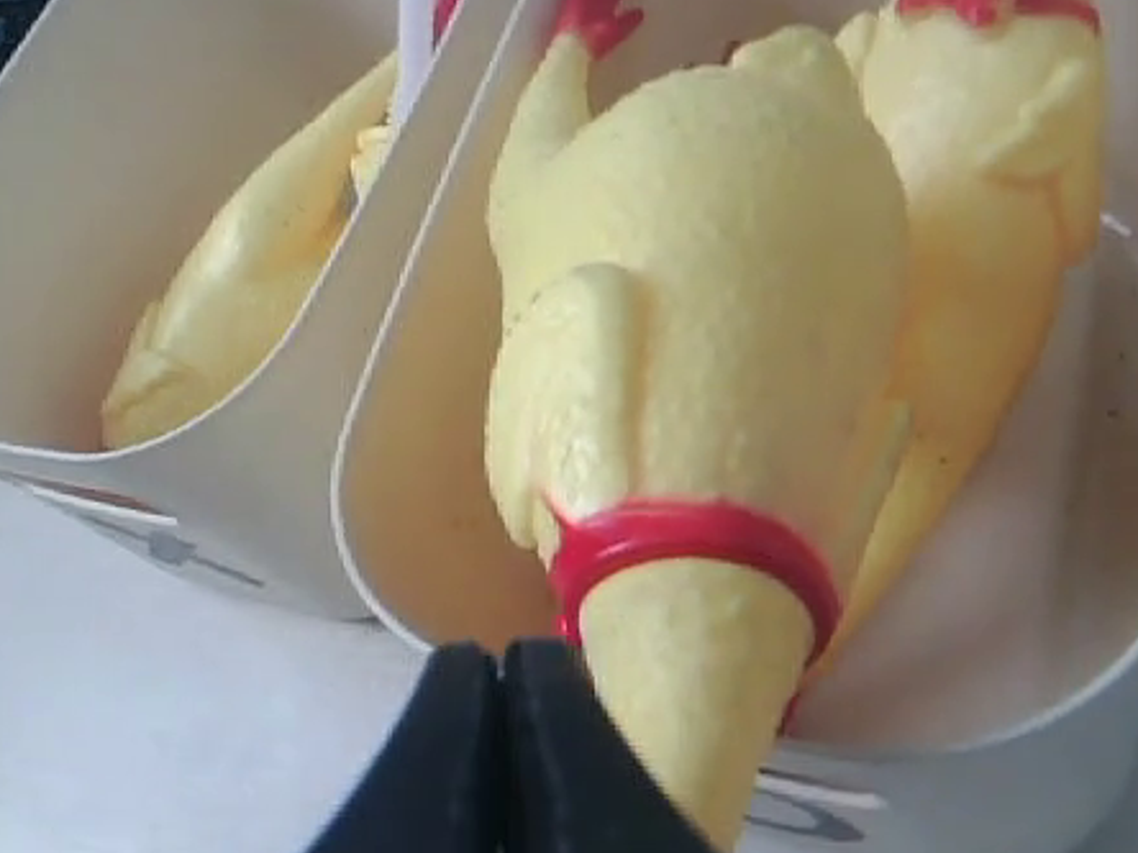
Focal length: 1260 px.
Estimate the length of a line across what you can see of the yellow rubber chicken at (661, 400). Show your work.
Physical size ≈ 7.8 cm
Endpoints: (491, 396), (891, 406)
Apparent size = sqrt((891 - 491)^2 + (406 - 396)^2) = 400 px
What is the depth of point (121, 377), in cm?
44.5
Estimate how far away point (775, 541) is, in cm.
21.4
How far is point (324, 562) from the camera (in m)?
0.38
